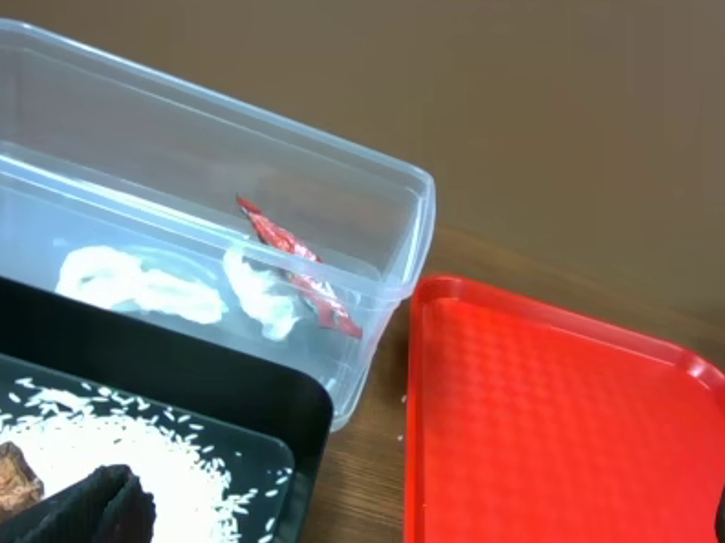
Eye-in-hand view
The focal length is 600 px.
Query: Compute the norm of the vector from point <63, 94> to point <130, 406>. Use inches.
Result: around 10.0 inches
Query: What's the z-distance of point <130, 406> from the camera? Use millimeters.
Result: around 308 millimeters
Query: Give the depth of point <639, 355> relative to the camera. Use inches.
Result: around 19.8 inches
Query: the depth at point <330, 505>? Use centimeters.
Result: around 29.3 centimeters
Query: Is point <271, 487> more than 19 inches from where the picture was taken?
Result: no
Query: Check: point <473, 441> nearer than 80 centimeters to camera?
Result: yes
